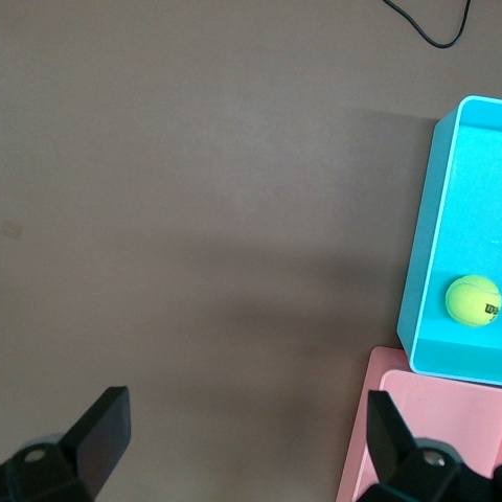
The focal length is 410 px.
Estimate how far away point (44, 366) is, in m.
0.598
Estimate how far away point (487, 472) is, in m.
0.604
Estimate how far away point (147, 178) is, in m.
0.551
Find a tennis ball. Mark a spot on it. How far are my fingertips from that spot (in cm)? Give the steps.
Where the fingertips would meet: at (252, 400), depth ≈ 16.4 cm
Tennis ball: at (472, 297), depth ≈ 50.9 cm
Ahead = object depth - fingertip depth = 50.9 - 16.4 = 34.5 cm
Right of the fingertips ≈ 25.5 cm
Down from the fingertips ≈ -0.3 cm
Distance = √(ahead² + right² + down²) = √(34.5² + 25.5² + (-0.3)²) = 42.9 cm
